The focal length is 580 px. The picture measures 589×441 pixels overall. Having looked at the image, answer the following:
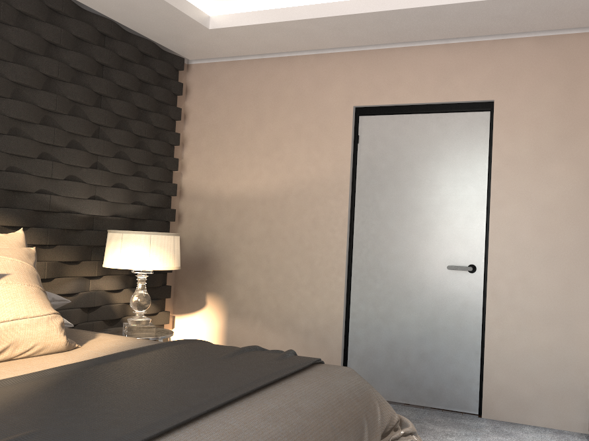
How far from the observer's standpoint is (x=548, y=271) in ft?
11.7

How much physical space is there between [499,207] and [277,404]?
243 cm

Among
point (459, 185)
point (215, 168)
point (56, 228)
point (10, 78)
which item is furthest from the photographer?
point (215, 168)

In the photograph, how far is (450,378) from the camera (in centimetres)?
385

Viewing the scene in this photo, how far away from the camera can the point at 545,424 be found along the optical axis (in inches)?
139

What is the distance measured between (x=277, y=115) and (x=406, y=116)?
101cm

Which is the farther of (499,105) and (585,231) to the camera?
(499,105)

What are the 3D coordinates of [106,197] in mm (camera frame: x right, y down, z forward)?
(-1248, -152, 4010)

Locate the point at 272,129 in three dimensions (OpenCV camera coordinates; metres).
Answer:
(-0.17, -0.70, 4.49)

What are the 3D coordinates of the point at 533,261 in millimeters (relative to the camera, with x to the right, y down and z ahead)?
(1523, 264, 3602)

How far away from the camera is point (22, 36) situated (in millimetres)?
3368

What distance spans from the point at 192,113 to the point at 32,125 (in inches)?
60.7

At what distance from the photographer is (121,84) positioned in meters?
4.08

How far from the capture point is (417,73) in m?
4.01

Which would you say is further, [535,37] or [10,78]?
[535,37]

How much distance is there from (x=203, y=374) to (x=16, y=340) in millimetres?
685

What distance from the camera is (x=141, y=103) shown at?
4263 millimetres

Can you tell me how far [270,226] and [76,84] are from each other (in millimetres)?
1632

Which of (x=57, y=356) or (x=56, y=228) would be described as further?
(x=56, y=228)

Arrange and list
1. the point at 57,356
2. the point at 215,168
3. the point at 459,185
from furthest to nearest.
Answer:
the point at 215,168 > the point at 459,185 > the point at 57,356

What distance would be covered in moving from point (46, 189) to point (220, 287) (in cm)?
153

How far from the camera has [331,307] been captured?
4.20m

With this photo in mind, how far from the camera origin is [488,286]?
12.2 ft
